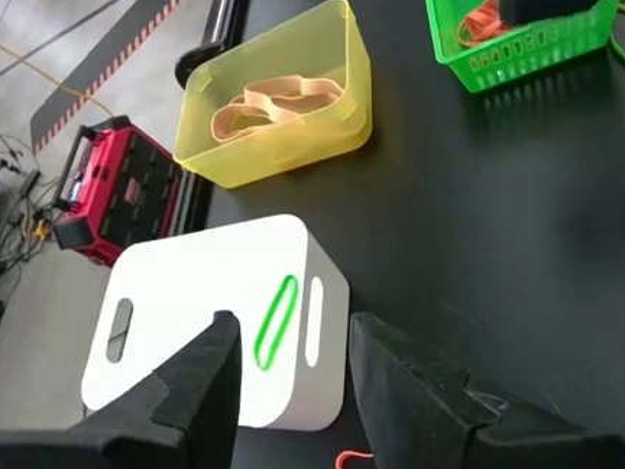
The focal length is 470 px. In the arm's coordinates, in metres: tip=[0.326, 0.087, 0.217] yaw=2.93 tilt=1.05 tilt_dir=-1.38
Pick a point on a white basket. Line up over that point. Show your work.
White basket: at (197, 288)
Where the gripper would land: (496, 458)
Error right in the picture: about -0.213 m
Error up in the picture: about 0.162 m
Picture right, in the arm's axes = (cos(yaw), sin(yaw)) = (cos(2.93), sin(2.93)) = (-0.978, 0.210)
Picture up, in the arm's axes = (-sin(yaw), cos(yaw)) = (-0.210, -0.978)
Move = error right * picture right + error up * picture up = -0.213 * (-0.978, 0.210) + 0.162 * (-0.210, -0.978) = (0.174, -0.203) m
Target = tip + move = (0.326, 0.087) + (0.174, -0.203) = (0.500, -0.116) m
Length of the move = sqrt(0.174^2 + (-0.203)^2) = 0.267 m
Already lined up (within 0.02 m)? 0.267 >= 0.02, so no
